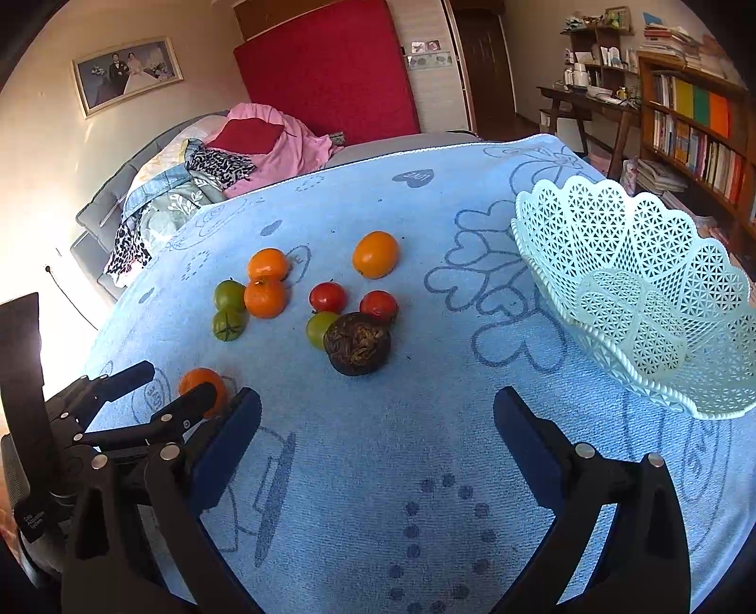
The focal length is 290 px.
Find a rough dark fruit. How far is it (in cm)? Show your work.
Position in the image: (358, 342)
Opposite edges: (324, 348), (390, 339)
Span in pixels = sqrt((390 - 324)**2 + (348 - 339)**2) = 67 px
True span ~ 4.0 cm
Distance = focal length * true span / span in pixels = 290 * 4.0 / 67 = 17.3 cm
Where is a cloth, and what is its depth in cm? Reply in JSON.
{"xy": [379, 491], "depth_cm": 13.0}
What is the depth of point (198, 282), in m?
0.329
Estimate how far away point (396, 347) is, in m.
0.192
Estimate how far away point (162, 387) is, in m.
0.217
